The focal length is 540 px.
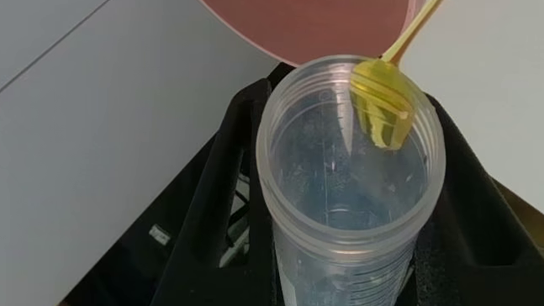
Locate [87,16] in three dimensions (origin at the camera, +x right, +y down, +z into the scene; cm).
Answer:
(-13.5, -10.0, 39.7)

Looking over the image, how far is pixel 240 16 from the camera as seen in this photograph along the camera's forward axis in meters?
0.28

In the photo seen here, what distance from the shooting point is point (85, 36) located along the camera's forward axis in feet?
1.35

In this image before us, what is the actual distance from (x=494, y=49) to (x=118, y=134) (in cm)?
39.3

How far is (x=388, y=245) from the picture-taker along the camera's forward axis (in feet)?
0.30

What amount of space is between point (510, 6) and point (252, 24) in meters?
0.13

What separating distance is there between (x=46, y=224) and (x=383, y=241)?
52.2cm

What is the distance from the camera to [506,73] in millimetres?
288

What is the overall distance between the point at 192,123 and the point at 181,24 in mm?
212

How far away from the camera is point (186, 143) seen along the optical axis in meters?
0.74

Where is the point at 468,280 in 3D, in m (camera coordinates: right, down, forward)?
(0.027, 0.018, 0.075)

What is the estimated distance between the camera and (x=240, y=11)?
275 millimetres

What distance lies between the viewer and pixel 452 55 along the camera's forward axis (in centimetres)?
30.5

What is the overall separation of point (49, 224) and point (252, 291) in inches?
20.84

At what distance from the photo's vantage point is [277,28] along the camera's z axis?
270mm

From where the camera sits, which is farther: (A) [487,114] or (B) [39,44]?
(B) [39,44]

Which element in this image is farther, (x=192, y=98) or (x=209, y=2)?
(x=192, y=98)

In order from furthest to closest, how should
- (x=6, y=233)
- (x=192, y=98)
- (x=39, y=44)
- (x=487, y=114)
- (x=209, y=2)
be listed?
1. (x=192, y=98)
2. (x=6, y=233)
3. (x=39, y=44)
4. (x=487, y=114)
5. (x=209, y=2)

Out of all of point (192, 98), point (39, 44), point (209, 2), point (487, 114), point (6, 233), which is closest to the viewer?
point (209, 2)

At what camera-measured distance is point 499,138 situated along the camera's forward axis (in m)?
0.34

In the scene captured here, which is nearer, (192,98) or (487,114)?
(487,114)

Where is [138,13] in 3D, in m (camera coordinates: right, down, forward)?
(-0.111, -0.117, 0.449)

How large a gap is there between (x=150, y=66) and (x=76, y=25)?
136 mm
